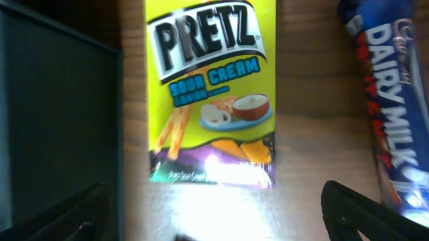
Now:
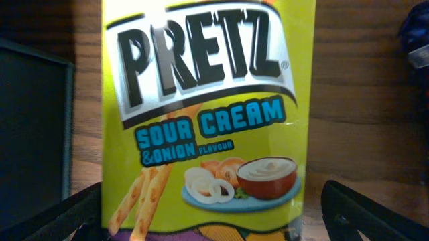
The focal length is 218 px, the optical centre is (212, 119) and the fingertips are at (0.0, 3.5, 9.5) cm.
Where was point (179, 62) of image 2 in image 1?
[194, 41]
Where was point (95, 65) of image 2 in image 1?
[136, 52]
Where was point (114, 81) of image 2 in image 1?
[154, 56]
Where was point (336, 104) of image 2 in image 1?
[300, 65]
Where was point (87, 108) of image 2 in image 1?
[132, 82]
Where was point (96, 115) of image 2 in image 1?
[138, 86]
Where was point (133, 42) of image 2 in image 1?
[165, 31]
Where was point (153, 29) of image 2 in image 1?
[177, 21]
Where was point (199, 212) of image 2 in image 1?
[210, 133]
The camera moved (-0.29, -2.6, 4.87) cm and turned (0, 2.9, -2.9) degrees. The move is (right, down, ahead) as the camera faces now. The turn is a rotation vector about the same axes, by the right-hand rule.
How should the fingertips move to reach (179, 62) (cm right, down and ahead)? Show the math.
In image 1: (194, 41)
Lens distortion: small
With the camera's turn undone = (194, 41) rotated by (0, -2.9, 2.9) degrees = (187, 40)
Disparity in y = 40 − 62 = -22 px
Pixels from centre = 40 − 119 = -79 px
Depth = (focal length × move down − pixels from centre × move ahead) ÷ disparity = (218 × (-2.6) − (-79) × 4.87) ÷ (-22) = (-566.8 − (-384.73)) ÷ (-22) = -182.07 ÷ (-22) = 8.3 cm
Right of the camera = (x − centre x) × depth ÷ focal length = (179 − 212) × 8.3 ÷ 218 = -1.3 cm
Down from the camera = (y − centre y) × depth ÷ focal length = (62 − 119) × 8.3 ÷ 218 = -2.2 cm
From the fingertips = (right, down, depth) − fingertips = (-1.3, -2.2, 8.3) − (0.0, 3.5, 9.5) = (-1.3, -5.7, -1.2) cm
Would the fingertips close on that exact spot? no
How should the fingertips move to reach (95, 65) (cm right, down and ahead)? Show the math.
In image 1: (136, 52)
Lens distortion: small
With the camera's turn undone = (136, 52) rotated by (0, -2.9, 2.9) degrees = (127, 47)
Disparity in x = 127 − 95 = 32 px
Pixels from centre = 127 − 212 = -85 px
Depth = (focal length × move right − pixels from centre × move ahead) ÷ disparity = (218 × (-0.29) − (-85) × 4.87) ÷ 32 = (-63.22 − (-413.95)) ÷ 32 = 350.73 ÷ 32 = 11.0 cm
Right of the camera = (x − centre x) × depth ÷ focal length = (95 − 212) × 11.0 ÷ 218 = -5.9 cm
Down from the camera = (y − centre y) × depth ÷ focal length = (65 − 119) × 11.0 ÷ 218 = -2.7 cm
From the fingertips = (right, down, depth) − fingertips = (-5.9, -2.7, 11.0) − (0.0, 3.5, 9.5) = (-5.9, -6.2, 1.5) cm
Would the fingertips close on that exact spot? no
